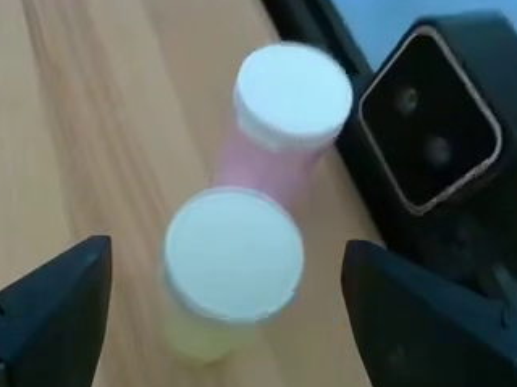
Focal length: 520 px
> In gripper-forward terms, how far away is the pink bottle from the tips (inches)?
Approximately 0.8 inches
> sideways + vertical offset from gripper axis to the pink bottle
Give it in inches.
Right 0.6 inches, up 1.3 inches
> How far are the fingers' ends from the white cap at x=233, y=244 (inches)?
Approximately 0.5 inches
